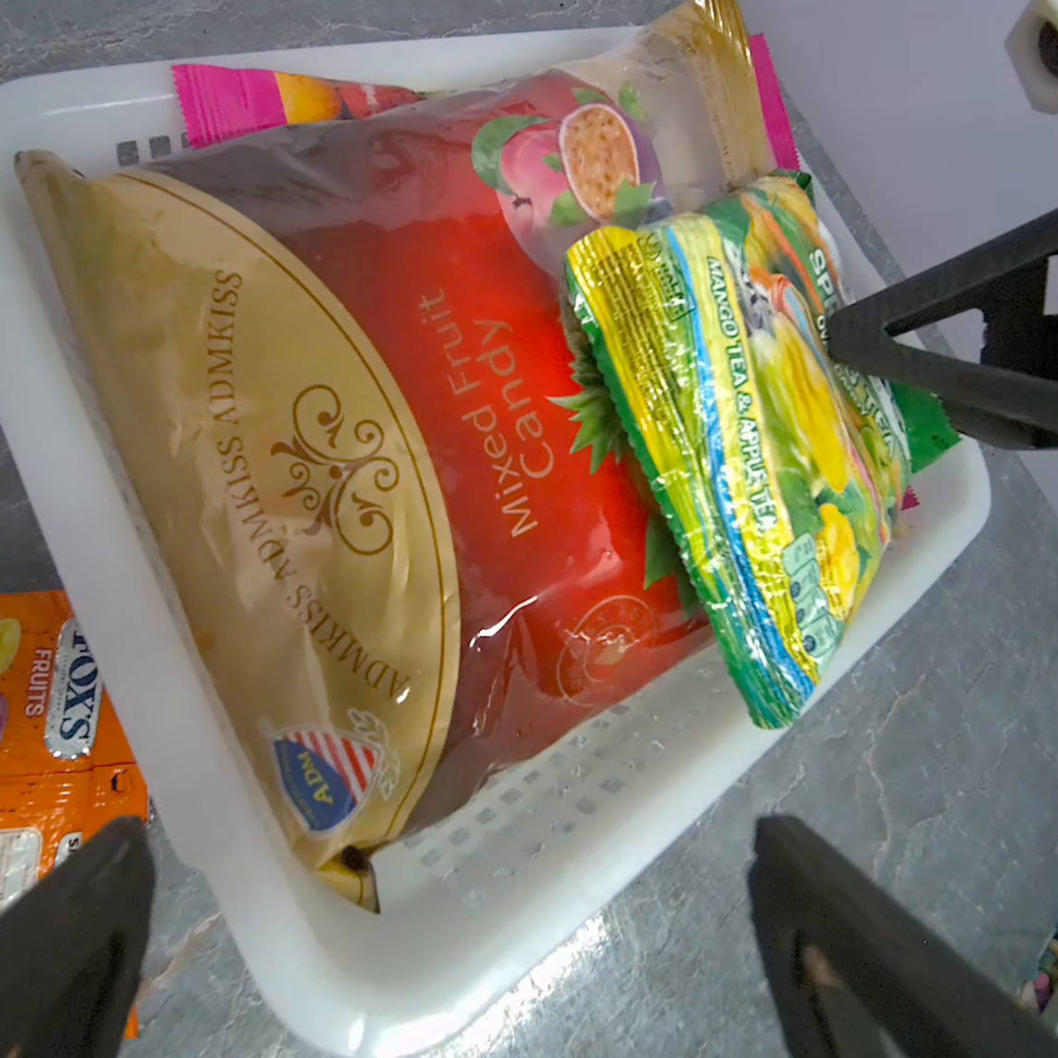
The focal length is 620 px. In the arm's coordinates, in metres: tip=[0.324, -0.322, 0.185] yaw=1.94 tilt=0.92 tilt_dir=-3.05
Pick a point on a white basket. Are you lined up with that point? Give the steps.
White basket: pixel (512, 871)
Spot straight below the gripper: (354, 823)
Offset right in the image: about 0.047 m
Offset up in the image: about -0.013 m
Image right, in the arm's axes = (cos(yaw), sin(yaw)) = (cos(1.94), sin(1.94)) = (-0.361, 0.933)
Image up, in the arm's axes = (-sin(yaw), cos(yaw)) = (-0.933, -0.361)
Move = offset right * image right + offset up * image up = 0.047 * (-0.361, 0.933) + (-0.013) * (-0.933, -0.361) = (-0.005, 0.049) m
New position = tip + move = (0.324, -0.322) + (-0.005, 0.049) = (0.319, -0.273) m
Length of the move = sqrt((-0.005)^2 + 0.049^2) = 0.049 m
Lined up (within 0.02 m)? 0.049 >= 0.02, so no
